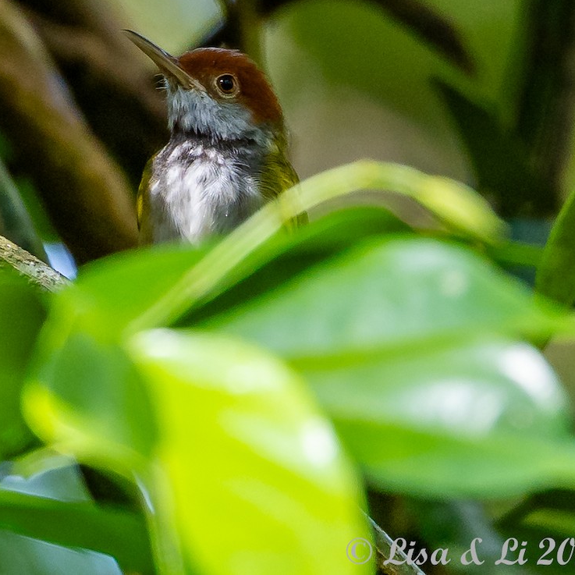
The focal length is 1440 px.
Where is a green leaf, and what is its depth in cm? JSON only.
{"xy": [430, 372], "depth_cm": 24.7}
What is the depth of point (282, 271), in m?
0.261
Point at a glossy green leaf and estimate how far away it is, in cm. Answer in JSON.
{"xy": [171, 263], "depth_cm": 25.4}
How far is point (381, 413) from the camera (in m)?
0.246
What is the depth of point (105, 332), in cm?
24.5
